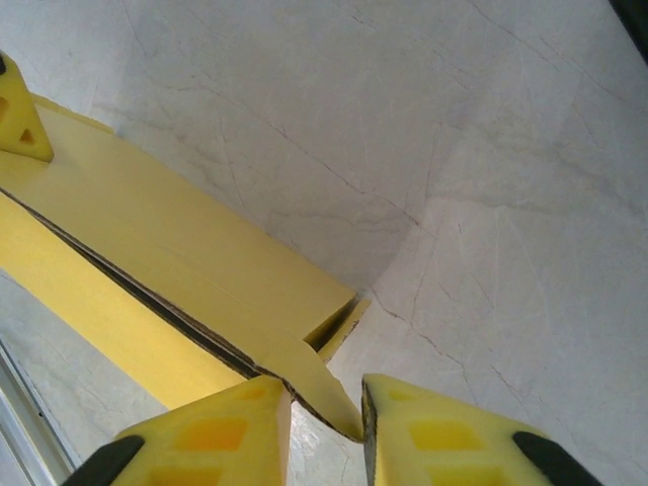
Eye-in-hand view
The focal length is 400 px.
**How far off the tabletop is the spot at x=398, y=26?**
0 mm.

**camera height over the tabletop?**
233 mm.

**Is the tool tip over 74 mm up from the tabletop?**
Yes.

